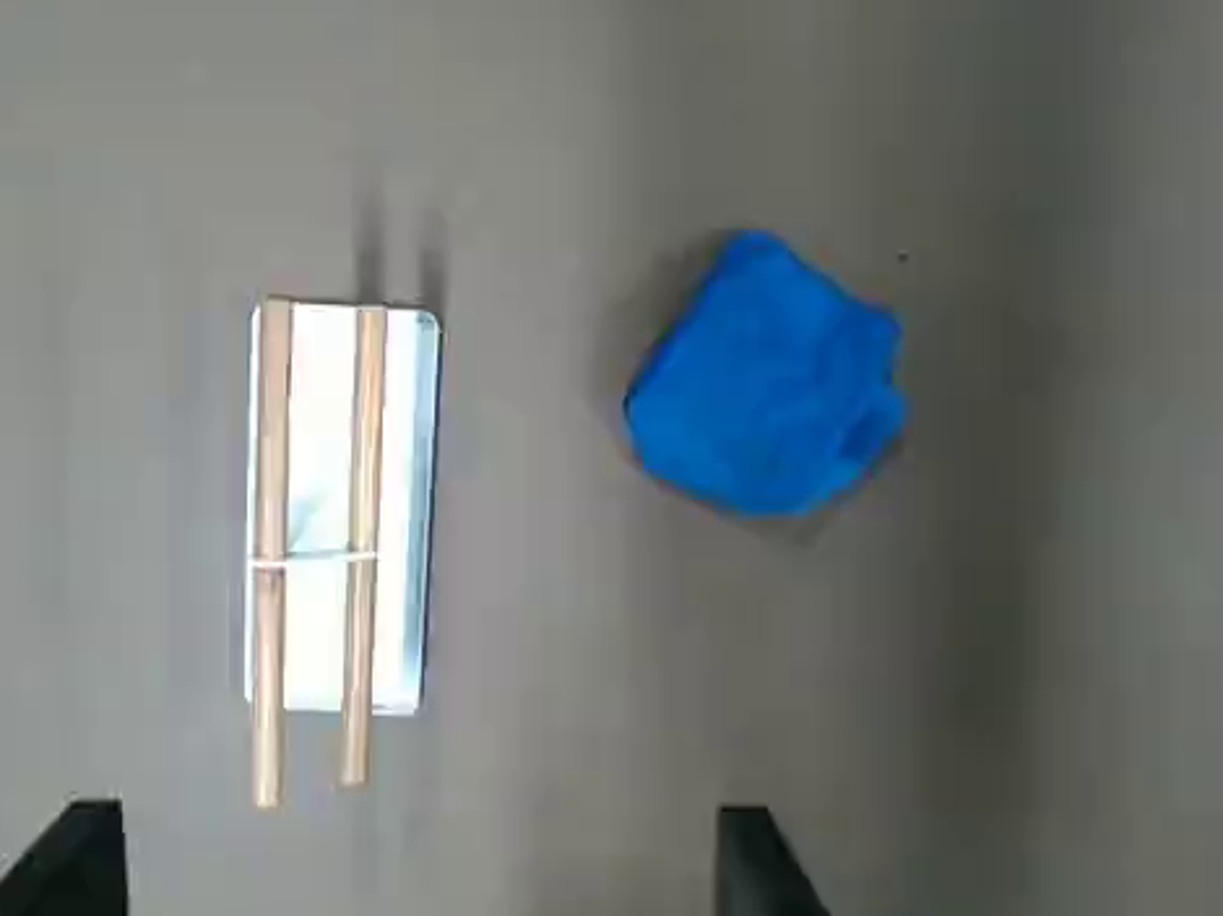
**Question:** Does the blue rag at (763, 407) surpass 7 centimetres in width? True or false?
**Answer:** True.

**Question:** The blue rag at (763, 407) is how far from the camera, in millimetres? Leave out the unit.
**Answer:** 575

